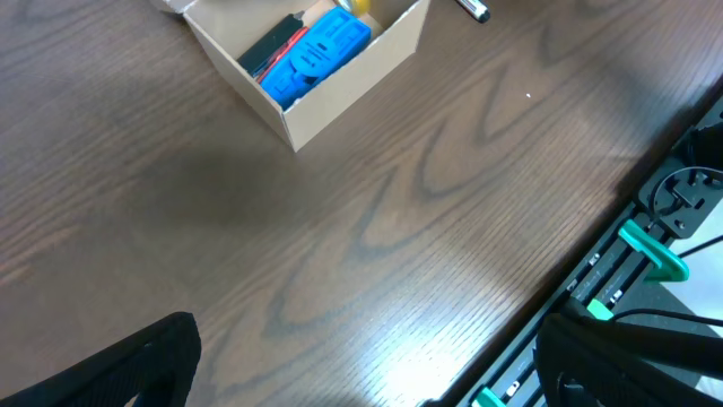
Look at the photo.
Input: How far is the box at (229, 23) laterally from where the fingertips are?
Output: left 14 centimeters
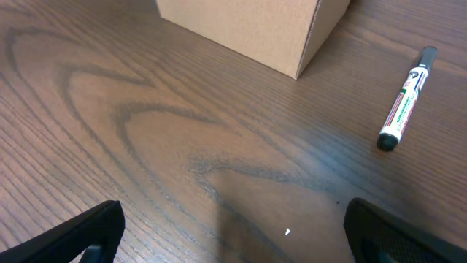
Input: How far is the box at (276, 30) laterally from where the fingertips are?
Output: right 4 centimeters
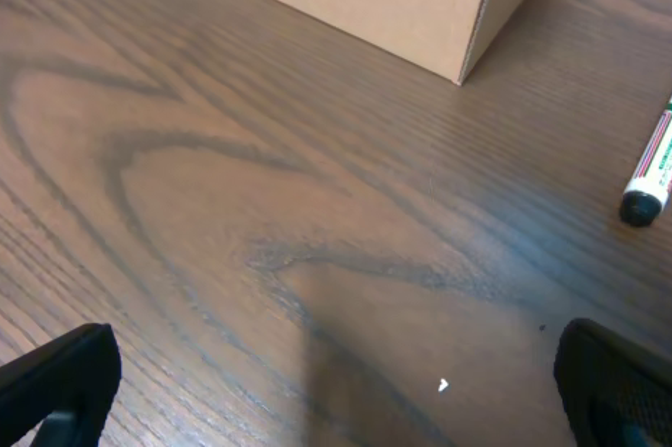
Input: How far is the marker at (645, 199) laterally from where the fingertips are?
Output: right 13 centimeters
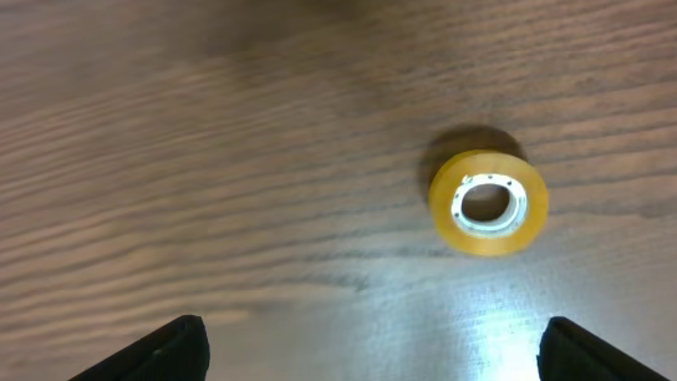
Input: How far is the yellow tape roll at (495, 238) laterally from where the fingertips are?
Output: right 6 centimeters
